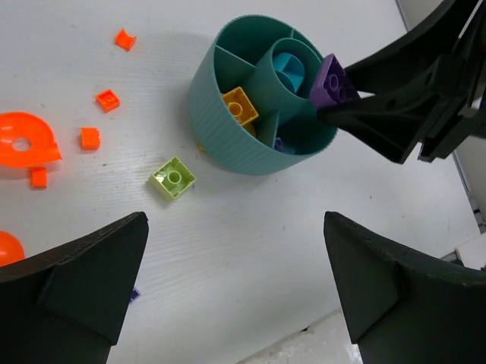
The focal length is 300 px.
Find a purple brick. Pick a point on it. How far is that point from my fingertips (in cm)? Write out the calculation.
Where the fingertips would meet: pixel (233, 218), depth ≈ 14.9 cm
Purple brick: pixel (332, 89), depth ≈ 23.8 cm
Forward = object depth − fingertip depth = 23.8 − 14.9 = 8.9 cm
Right of the fingertips ≈ 7.7 cm
Down from the fingertips ≈ -9.5 cm
Total distance = √(forward² + right² + down²) = √(8.9² + 7.7² + (-9.5)²) = 15.1 cm
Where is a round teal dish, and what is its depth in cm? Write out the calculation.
Pixel: (238, 60)
Opposite edges: (242, 17), (272, 172)
Apparent size = √((272 − 242)² + (172 − 17)²) = 158 px
Actual size ≈ 14.9 cm
Distance = focal length × actual size / apparent size = 300 × 14.9 / 158 = 28.3 cm
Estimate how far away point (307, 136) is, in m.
0.318
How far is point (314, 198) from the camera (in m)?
0.390
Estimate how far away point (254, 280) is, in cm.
32.1
